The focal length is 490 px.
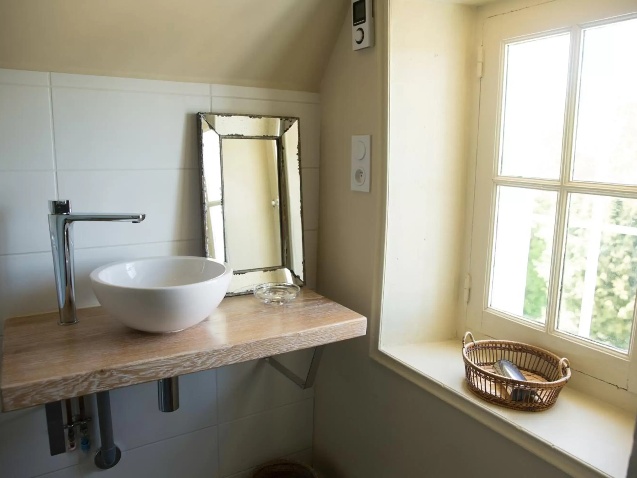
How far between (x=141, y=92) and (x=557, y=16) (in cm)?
112

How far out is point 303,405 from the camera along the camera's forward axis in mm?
1859

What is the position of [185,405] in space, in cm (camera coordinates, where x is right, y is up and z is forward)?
(-43, -54, 160)

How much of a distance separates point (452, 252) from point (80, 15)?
121 cm

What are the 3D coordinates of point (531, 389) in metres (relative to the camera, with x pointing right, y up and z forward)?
(0.48, -0.34, 1.12)

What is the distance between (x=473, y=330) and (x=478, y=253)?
0.80 feet

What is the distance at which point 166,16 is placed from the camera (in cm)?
129

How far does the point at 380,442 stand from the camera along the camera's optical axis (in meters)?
1.54

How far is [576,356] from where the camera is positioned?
1.26 m

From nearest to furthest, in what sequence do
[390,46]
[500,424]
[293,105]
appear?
[500,424] < [390,46] < [293,105]

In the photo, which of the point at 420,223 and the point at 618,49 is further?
the point at 420,223

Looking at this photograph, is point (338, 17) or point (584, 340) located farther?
point (338, 17)

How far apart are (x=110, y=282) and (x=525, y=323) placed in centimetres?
111

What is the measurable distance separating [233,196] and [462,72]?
78 cm

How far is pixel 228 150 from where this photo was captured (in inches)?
59.6

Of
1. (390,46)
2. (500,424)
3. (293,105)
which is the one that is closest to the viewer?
(500,424)

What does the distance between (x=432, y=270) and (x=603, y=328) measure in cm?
48

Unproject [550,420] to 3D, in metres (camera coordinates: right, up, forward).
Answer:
(0.52, -0.41, 1.11)

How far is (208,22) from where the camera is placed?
1347 mm

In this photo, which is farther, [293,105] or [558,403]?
[293,105]

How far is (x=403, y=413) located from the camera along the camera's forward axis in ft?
4.70

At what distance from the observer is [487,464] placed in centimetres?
118

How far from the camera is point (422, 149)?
4.71ft
